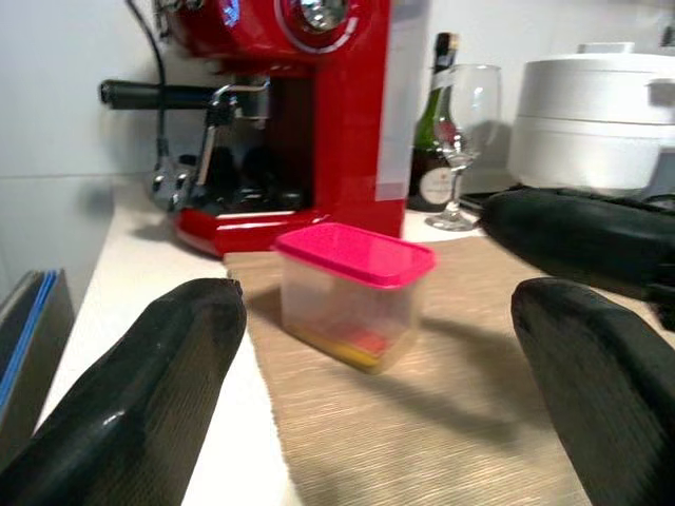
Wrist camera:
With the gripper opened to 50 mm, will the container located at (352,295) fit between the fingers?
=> no
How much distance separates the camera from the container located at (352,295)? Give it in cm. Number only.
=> 25.3
